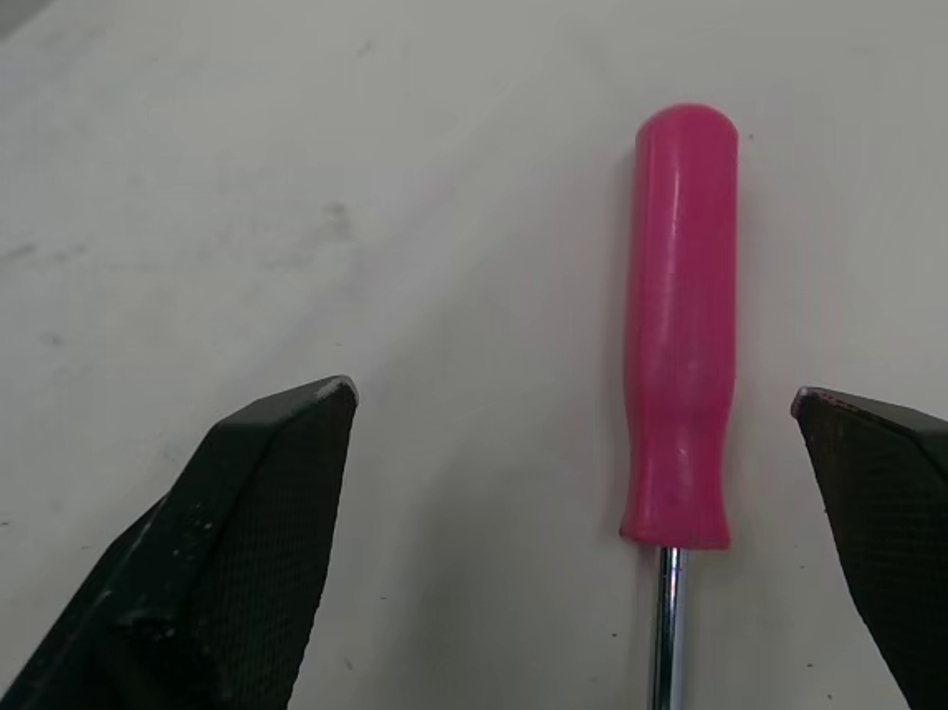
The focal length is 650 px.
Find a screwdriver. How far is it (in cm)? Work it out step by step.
Pixel: (682, 252)
Edge pixels: (628, 426), (725, 427)
Apparent size = sqrt((725 - 628)^2 + (427 - 426)^2) = 97 px
Real size: about 1.7 cm
Distance = focal length * real size / apparent size = 650 * 1.7 / 97 = 11.4 cm
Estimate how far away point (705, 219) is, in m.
0.12
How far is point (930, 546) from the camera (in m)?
0.07
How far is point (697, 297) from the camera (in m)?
0.12
